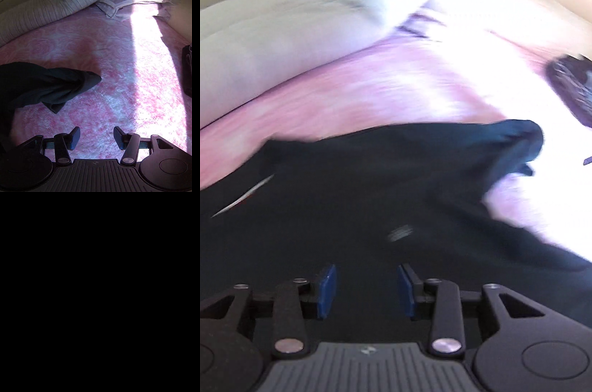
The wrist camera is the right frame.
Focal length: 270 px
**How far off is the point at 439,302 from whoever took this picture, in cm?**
8.6 cm.

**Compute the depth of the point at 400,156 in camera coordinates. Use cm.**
Maybe 33.9 cm.

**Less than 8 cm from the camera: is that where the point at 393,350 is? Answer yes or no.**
yes

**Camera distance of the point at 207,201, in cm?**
Somewhere near 26.0 cm.

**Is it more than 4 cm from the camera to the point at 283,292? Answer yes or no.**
yes

